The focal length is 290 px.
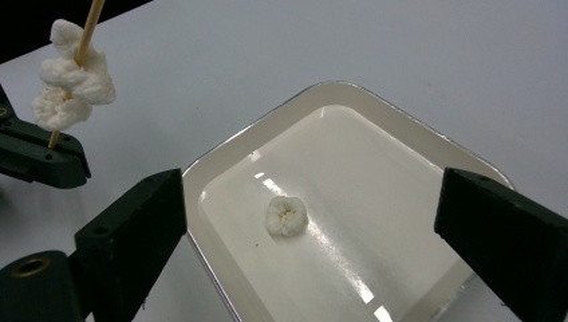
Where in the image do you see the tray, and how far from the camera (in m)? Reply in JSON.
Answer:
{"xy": [407, 134], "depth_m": 0.188}

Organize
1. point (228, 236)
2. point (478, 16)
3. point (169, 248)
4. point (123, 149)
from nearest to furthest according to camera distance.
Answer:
point (169, 248) → point (228, 236) → point (123, 149) → point (478, 16)

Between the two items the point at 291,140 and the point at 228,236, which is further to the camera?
the point at 291,140

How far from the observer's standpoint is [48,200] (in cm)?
21.7

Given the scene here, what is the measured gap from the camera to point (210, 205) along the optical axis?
0.19 m

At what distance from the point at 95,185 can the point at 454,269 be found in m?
0.24

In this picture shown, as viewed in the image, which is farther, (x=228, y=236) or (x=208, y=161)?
(x=208, y=161)

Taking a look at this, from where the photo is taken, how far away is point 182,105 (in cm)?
26.0

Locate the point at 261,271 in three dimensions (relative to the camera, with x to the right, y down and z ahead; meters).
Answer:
(-0.012, 0.060, 0.158)

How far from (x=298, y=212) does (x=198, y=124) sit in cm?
12.5

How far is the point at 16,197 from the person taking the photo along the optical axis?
8.82 inches

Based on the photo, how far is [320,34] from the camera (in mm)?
294

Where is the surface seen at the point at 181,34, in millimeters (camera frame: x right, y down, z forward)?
(-120, -149, 341)

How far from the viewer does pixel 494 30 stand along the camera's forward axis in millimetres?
253

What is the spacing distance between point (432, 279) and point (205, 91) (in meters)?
0.23

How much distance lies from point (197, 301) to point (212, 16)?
1.062 ft

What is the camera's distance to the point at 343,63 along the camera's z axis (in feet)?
0.85

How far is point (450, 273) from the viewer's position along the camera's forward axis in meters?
0.14
